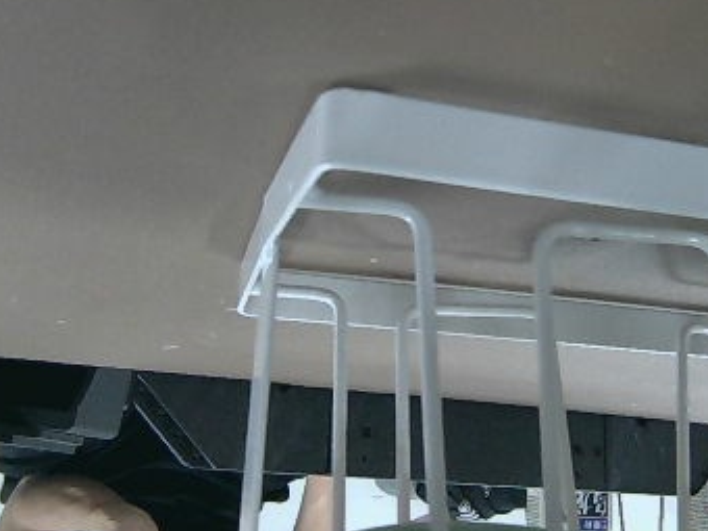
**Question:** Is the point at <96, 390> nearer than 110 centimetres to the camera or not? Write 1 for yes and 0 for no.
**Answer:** 1

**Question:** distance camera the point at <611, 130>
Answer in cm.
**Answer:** 17.2 centimetres

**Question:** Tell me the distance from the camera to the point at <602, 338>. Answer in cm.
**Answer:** 30.3 centimetres

